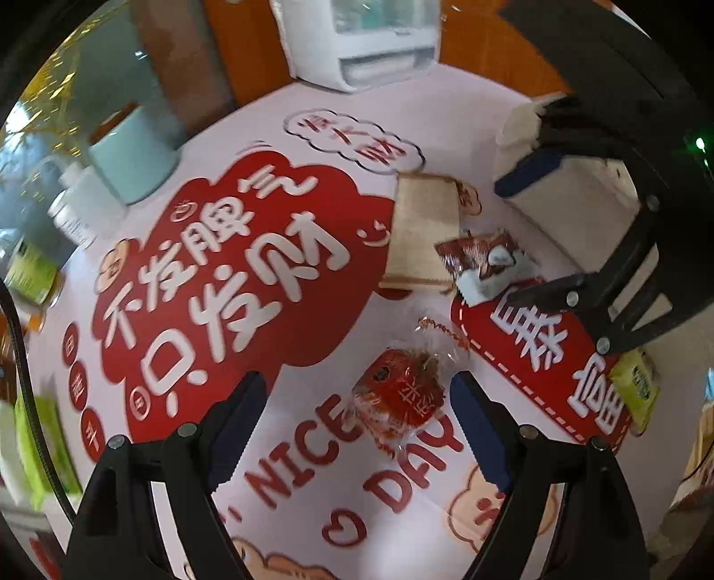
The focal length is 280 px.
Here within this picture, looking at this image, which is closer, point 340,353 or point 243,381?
point 243,381

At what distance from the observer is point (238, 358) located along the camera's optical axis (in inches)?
7.30

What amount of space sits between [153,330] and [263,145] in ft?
0.844

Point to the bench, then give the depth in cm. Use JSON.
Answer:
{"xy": [446, 111], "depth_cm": 31.2}

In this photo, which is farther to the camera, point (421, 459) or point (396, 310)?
point (396, 310)

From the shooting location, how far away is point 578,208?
157 mm

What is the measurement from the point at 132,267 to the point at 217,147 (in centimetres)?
20.9

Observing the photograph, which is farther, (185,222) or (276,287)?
(185,222)

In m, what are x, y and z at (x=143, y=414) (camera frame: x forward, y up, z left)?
(0.168, -0.096, 0.181)

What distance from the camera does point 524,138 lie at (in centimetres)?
15.8

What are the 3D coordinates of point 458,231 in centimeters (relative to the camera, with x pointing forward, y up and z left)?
(20.3, 5.6, -8.3)

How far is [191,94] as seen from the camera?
318 millimetres

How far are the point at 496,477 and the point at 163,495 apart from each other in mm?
236

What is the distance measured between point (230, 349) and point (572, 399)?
263mm

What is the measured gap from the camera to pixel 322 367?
17.9 cm

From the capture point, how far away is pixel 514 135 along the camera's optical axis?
16.9 centimetres

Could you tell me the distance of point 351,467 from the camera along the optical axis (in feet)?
0.493

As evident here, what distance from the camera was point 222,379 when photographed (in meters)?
0.179
